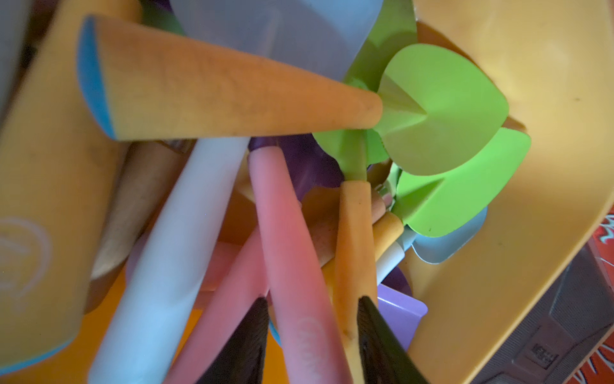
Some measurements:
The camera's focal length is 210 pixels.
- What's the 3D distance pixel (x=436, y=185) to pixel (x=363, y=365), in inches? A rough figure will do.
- 5 in
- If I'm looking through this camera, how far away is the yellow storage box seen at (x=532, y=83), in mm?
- 126 mm
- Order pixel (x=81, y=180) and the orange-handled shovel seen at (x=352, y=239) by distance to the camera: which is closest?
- pixel (x=81, y=180)
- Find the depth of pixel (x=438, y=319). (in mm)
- 177 mm
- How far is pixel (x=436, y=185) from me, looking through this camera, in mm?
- 164 mm
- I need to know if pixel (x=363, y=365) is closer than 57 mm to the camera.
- no
